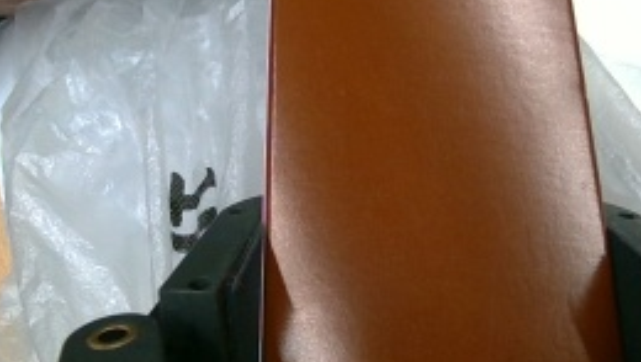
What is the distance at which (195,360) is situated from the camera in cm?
7.3

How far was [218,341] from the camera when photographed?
0.234 feet

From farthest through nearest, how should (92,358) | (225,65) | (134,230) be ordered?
1. (225,65)
2. (134,230)
3. (92,358)

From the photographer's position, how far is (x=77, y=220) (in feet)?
0.61

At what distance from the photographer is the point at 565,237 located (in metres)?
0.08

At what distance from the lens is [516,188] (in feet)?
0.28

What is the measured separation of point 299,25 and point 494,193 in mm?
45

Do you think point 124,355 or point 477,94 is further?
point 477,94

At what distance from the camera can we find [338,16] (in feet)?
0.32

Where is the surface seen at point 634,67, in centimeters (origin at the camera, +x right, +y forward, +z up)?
(11.9, 19.4, 4.3)

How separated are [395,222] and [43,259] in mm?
144

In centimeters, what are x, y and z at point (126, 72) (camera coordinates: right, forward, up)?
(-7.0, 20.9, 4.0)

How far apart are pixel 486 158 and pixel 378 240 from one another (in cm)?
2.3

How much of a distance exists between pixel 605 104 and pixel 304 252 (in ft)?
0.49

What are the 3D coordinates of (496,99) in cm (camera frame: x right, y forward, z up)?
(3.0, 9.0, 1.4)

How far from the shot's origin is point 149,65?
8.23 inches

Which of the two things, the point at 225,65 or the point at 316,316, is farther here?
the point at 225,65

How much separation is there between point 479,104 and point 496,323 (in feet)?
0.12

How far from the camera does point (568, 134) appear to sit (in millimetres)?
87

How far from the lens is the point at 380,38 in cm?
9.6

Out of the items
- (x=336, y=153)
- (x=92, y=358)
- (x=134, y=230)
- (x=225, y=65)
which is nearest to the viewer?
(x=92, y=358)

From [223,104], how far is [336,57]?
0.11 meters
